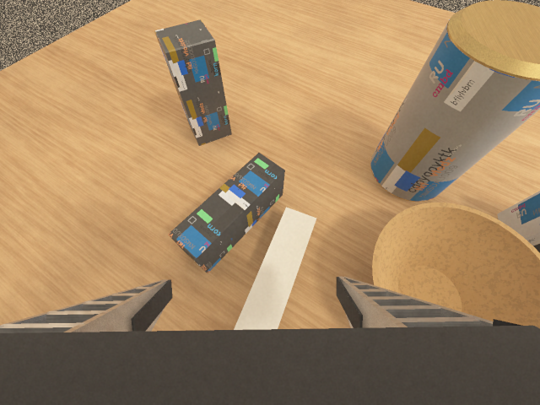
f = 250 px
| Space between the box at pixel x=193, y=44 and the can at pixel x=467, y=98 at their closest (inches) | 5 |
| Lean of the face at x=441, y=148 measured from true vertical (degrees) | 0 |
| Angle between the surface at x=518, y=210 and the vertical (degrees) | 0 |
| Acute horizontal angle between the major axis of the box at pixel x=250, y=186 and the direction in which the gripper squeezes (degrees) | 49 |
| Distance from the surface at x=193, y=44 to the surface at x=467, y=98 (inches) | 7 |
